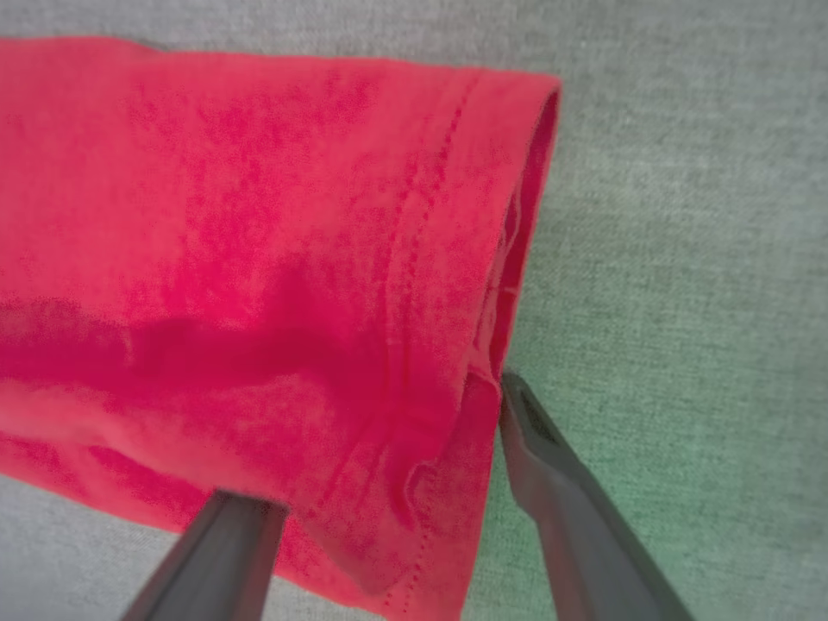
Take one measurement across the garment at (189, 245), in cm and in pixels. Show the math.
True span ≈ 11.8 cm
Edge pixels: (162, 528), (208, 53)
Apparent span = √((208 − 162)² + (528 − 53)²) = 477 px
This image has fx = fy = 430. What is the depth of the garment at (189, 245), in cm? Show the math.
Distance = focal length × true span / apparent span = 430 × 11.8 / 477 = 10.6 cm
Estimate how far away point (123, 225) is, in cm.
10.4
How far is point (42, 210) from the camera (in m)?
0.109
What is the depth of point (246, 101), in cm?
9.1
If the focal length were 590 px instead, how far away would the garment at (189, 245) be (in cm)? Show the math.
Distance = focal length × true span / apparent span = 590 × 11.8 / 477 = 14.6 cm
